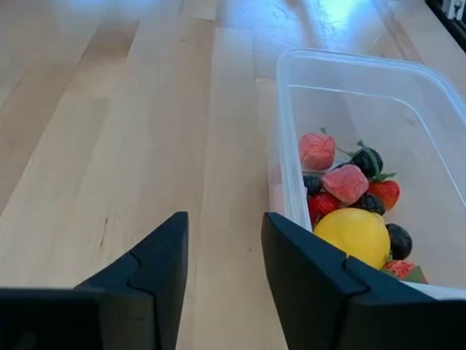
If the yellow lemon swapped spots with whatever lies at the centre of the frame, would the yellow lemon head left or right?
left
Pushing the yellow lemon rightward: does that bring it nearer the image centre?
no
